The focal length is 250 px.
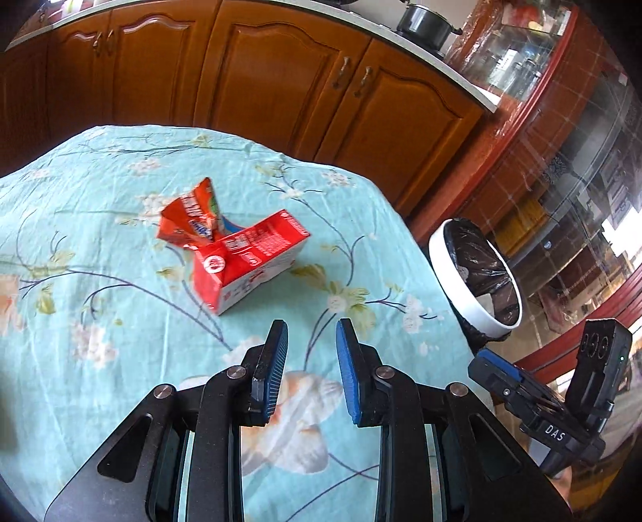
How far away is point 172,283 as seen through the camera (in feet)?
0.56

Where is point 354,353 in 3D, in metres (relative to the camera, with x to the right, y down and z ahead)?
(0.017, 0.034, 0.089)

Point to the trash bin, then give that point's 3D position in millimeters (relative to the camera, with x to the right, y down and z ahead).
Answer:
[474, 280], at (312, 32, 392)

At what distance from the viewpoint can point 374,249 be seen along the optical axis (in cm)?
27.8

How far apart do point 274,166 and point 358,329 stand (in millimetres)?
233

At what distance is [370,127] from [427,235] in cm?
46.2

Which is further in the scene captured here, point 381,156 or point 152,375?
point 381,156

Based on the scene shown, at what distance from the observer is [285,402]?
0.15 m

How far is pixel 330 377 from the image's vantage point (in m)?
0.17

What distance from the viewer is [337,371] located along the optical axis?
0.18 metres

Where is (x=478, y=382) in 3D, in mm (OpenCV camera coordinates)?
(128, 90, 139)

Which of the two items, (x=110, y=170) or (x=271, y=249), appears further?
(x=110, y=170)

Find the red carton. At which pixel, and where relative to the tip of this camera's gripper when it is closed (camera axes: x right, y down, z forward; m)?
(249, 260), offset (-0.038, -0.037, 0.025)

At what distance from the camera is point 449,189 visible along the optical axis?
80.7 centimetres

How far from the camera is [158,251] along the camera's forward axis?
0.18 metres

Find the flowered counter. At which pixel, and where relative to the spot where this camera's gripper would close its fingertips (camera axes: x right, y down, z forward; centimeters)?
(120, 321), offset (-13.5, 0.7, 0.7)

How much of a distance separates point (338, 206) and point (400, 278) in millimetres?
115

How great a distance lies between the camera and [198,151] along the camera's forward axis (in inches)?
14.83

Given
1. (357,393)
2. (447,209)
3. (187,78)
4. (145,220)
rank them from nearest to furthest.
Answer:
1. (357,393)
2. (145,220)
3. (187,78)
4. (447,209)

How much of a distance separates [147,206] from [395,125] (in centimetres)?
76.3
